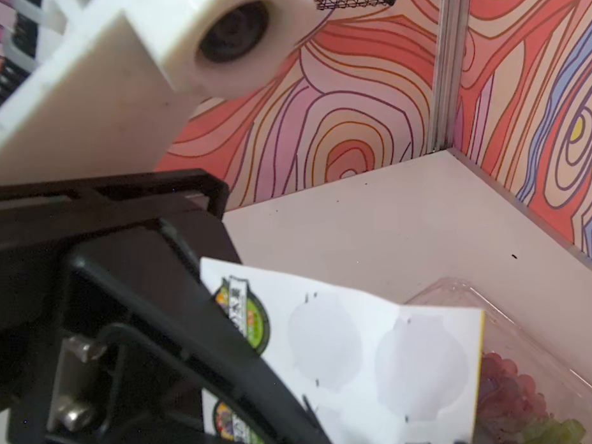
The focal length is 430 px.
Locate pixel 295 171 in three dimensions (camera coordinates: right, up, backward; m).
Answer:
(0.005, 0.081, -0.756)

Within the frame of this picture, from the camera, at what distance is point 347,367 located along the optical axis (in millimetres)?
104

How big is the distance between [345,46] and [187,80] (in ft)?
1.999

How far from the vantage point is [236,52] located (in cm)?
11.3

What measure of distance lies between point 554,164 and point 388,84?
0.993 ft

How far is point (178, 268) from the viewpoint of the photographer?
128 mm

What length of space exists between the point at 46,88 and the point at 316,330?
0.261 feet

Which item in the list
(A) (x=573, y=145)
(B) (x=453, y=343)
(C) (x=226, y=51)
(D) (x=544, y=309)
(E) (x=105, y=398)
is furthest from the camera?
(A) (x=573, y=145)

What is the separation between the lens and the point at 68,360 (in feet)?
0.420

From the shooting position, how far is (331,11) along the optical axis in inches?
24.97

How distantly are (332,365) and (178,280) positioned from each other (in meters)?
0.047

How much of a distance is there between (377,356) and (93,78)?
9.0 centimetres

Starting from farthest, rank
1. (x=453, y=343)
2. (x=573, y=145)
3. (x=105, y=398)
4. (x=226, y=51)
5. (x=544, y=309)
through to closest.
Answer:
(x=573, y=145), (x=544, y=309), (x=105, y=398), (x=226, y=51), (x=453, y=343)

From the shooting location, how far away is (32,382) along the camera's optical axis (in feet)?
0.437

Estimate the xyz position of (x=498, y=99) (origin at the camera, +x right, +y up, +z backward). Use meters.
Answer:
(0.328, 0.186, -0.644)

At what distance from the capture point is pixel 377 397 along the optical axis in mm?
100

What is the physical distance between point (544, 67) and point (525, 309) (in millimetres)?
321

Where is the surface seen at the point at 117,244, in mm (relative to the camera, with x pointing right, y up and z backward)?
(-44, -6, -124)

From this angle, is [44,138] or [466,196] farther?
[466,196]

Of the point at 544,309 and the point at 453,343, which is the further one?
the point at 544,309

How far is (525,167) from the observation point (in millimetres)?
615

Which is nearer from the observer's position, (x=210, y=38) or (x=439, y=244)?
(x=210, y=38)

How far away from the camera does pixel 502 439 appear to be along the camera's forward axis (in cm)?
31.3
